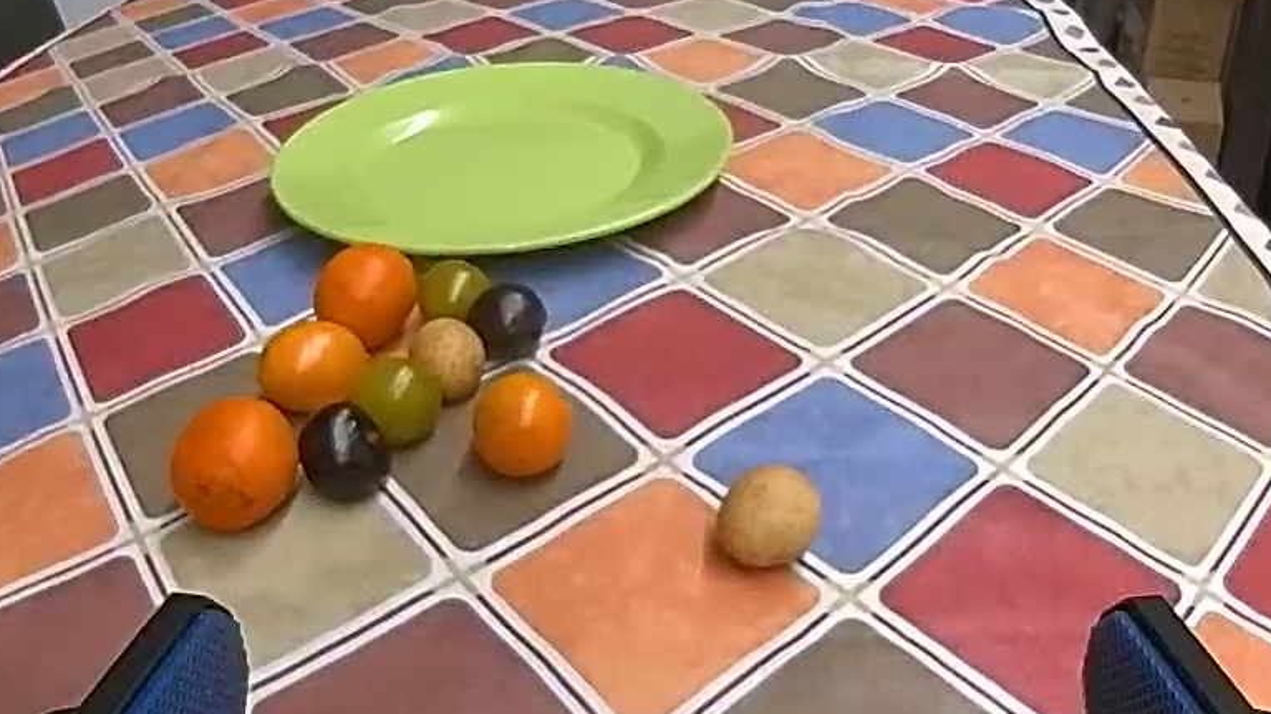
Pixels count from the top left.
With columns numbered from the left edge, is the column shift that would bring the orange seen at x=232, y=453 to the centre negative or positive?
Positive.
Which side of the small round tan fruit seen at x=766, y=519, right or left as the camera sees it, would you poke so that it slides farther from the orange seen at x=232, y=453?
Left.
